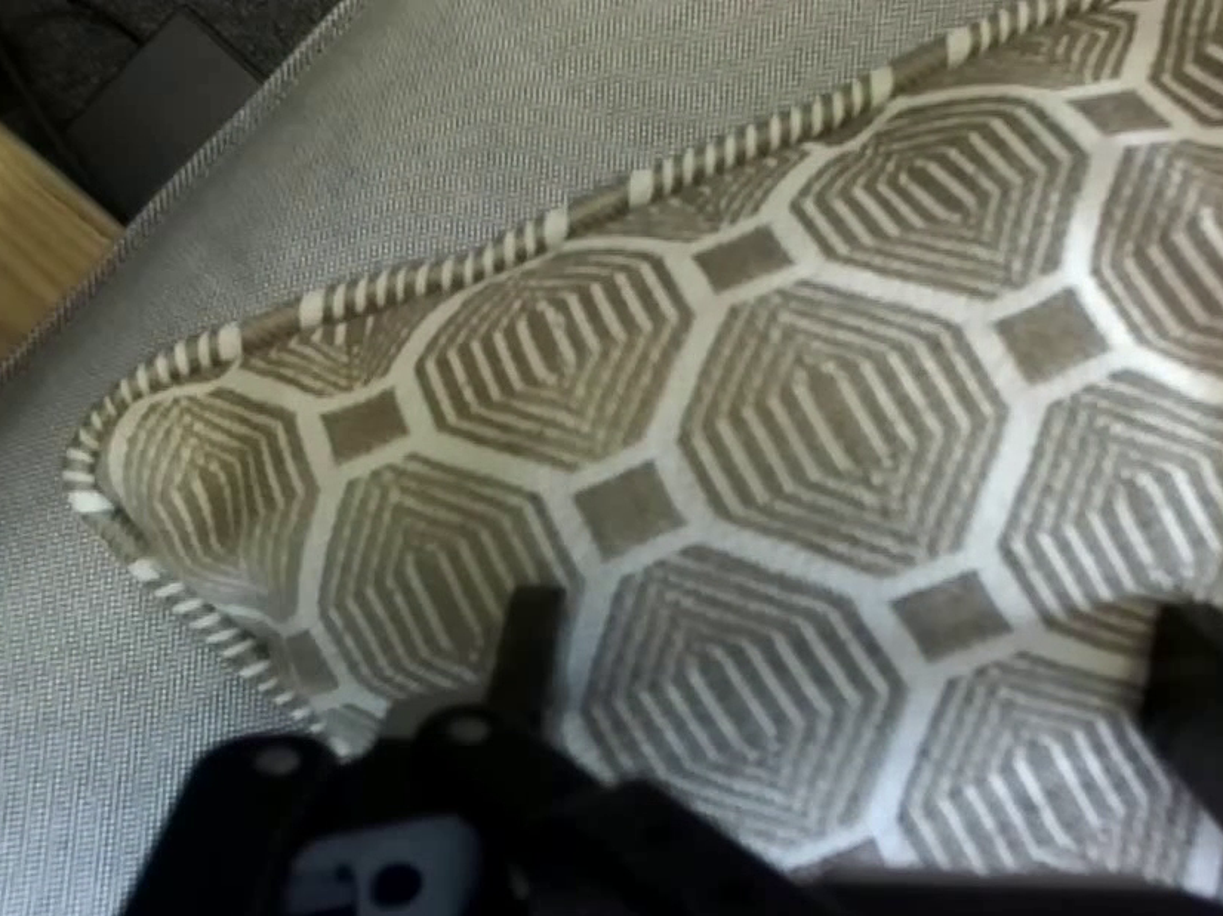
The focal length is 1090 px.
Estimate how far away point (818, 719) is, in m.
0.160
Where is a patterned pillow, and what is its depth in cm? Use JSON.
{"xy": [1060, 338], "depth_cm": 16.3}
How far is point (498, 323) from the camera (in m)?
0.183
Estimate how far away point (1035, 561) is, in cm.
15.8
